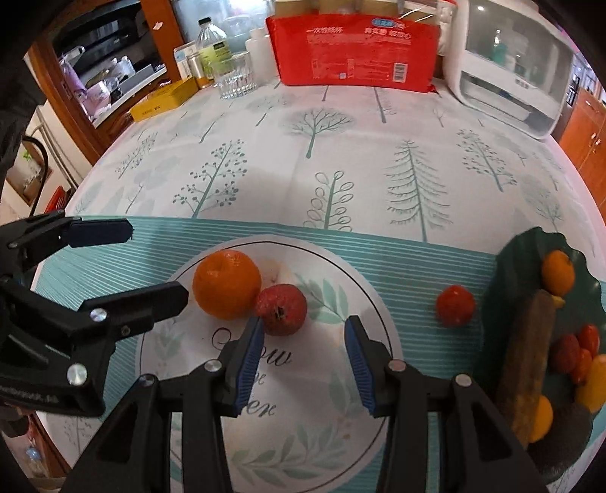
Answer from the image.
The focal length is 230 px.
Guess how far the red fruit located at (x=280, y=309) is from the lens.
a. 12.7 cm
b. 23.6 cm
a
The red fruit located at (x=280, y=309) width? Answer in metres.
0.030 m
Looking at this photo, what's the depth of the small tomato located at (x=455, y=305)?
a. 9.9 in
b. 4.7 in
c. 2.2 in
b
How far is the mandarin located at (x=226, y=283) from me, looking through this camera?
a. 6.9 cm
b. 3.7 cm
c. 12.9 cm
c
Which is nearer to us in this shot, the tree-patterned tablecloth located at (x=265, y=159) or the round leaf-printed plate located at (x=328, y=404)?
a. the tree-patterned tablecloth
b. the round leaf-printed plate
b
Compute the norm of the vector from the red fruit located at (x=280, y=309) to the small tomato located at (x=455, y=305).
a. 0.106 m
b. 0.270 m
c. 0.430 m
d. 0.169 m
a
